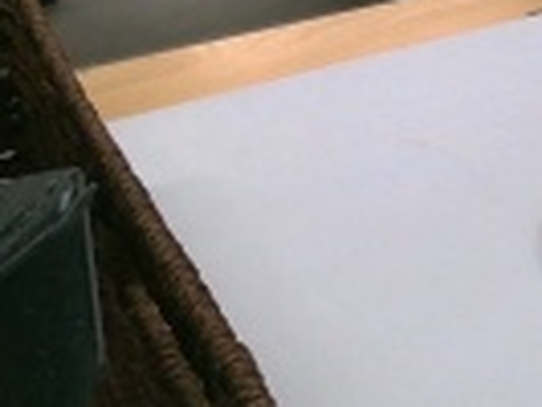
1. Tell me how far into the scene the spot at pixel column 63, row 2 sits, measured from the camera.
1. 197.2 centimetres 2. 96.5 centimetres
1
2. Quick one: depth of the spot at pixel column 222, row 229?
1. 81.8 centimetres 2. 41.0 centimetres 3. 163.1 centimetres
2
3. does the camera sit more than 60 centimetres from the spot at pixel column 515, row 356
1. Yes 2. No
2
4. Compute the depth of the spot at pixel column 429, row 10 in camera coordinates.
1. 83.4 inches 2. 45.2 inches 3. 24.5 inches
3
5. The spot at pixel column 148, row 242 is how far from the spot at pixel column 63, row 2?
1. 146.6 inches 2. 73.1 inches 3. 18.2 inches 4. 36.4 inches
2
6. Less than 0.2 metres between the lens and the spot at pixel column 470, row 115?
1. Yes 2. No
2
